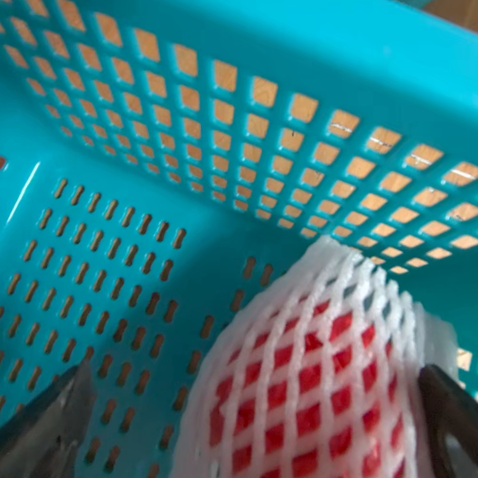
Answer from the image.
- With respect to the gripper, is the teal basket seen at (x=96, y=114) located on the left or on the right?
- Pretty sure it's left.
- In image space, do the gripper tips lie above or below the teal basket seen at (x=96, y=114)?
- In the camera image, the gripper tips are below the teal basket seen at (x=96, y=114).
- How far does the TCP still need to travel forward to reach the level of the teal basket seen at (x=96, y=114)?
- Around 7.2 centimeters to go.
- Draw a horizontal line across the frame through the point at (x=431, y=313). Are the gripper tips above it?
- No.
